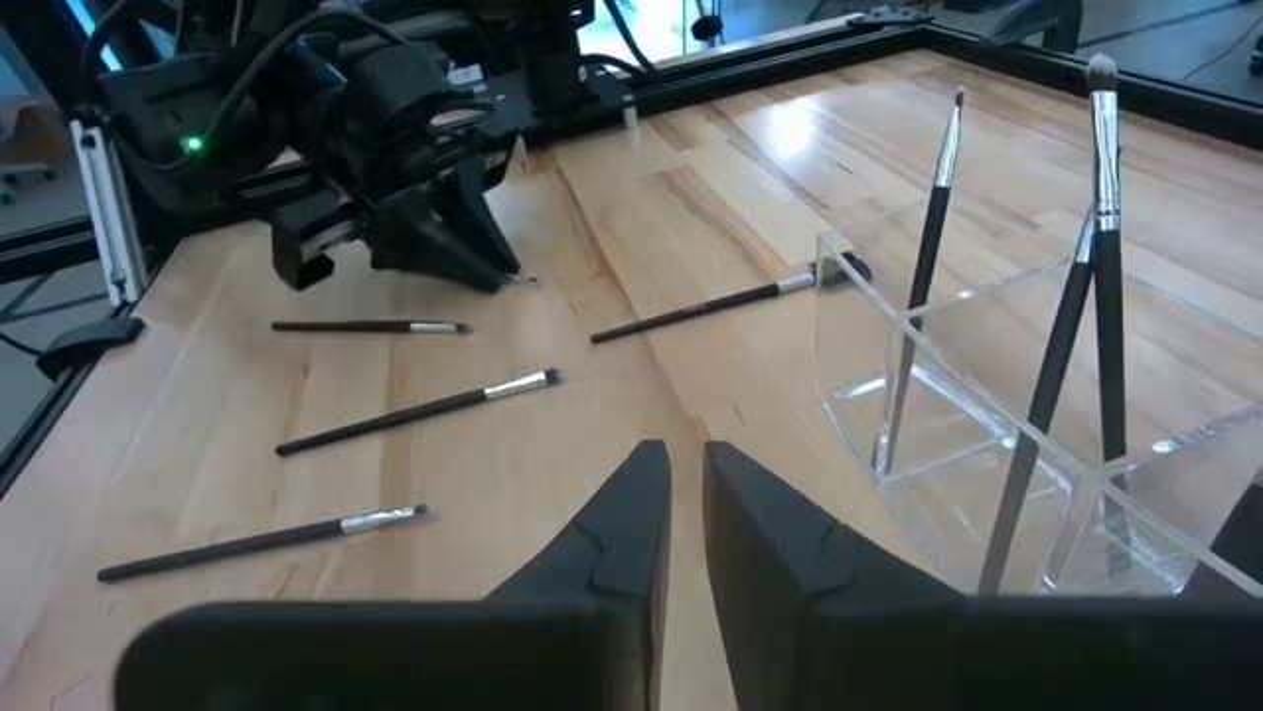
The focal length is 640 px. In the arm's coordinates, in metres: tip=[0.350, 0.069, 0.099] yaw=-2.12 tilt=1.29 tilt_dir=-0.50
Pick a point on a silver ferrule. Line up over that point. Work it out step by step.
Silver ferrule: pixel (1108, 194)
Going straight down, the gripper lands: below the picture
Offset right in the picture ~ 0.127 m
Offset up in the picture ~ 0.097 m
Picture right, in the arm's axes = (cos(yaw), sin(yaw)) = (cos(-2.12), sin(-2.12)) = (-0.522, -0.853)
Picture up, in the arm's axes = (-sin(yaw), cos(yaw)) = (0.853, -0.522)
Move = offset right * picture right + offset up * picture up = 0.127 * (-0.522, -0.853) + 0.097 * (0.853, -0.522) = (0.016, -0.159) m
Target = tip + move = (0.350, 0.069) + (0.016, -0.159) = (0.366, -0.090) m
Distance to move = sqrt(0.016**2 + (-0.159)**2) = 0.160 m
Lined up already (within 0.02 m)? 0.160 >= 0.02, so no
